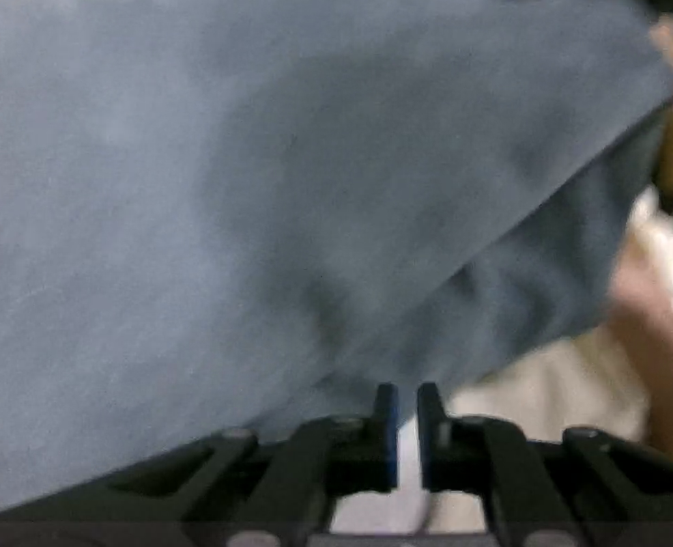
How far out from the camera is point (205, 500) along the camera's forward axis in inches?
2.89

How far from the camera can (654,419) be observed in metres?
0.250

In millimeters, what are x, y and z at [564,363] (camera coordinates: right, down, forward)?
(120, 48, 246)

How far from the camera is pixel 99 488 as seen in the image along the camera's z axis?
0.072 meters

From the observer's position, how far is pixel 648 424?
0.829ft

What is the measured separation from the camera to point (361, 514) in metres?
0.168

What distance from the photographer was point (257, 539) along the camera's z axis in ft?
0.203

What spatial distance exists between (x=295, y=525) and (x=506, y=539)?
2.9 centimetres

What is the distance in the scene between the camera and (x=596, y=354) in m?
0.262

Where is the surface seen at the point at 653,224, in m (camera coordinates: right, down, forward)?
(0.280, -0.045, 0.383)

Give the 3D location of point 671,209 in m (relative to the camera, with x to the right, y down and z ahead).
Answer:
(0.326, -0.064, 0.414)

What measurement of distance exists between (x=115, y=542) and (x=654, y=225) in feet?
1.510

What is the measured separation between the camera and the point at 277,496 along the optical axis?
7.3 cm

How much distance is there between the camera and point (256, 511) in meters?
0.069
